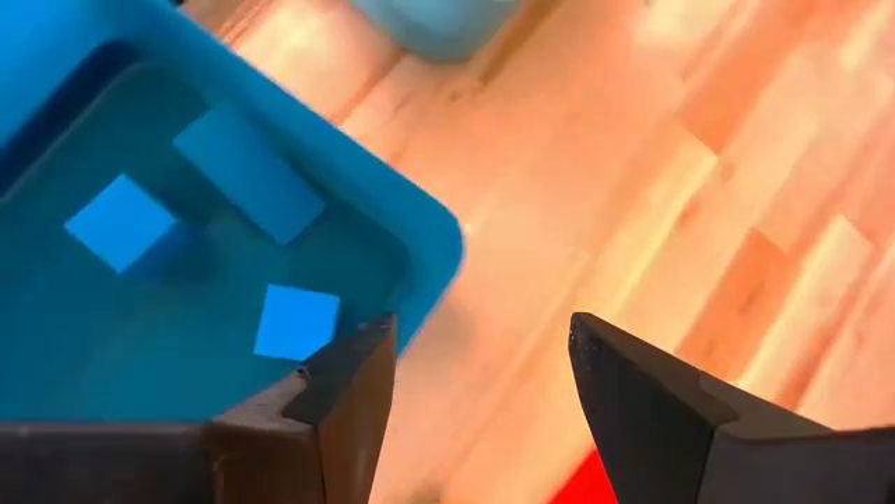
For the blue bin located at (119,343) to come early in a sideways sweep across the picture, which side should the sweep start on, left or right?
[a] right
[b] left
b
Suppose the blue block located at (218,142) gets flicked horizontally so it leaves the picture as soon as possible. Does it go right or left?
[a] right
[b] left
b
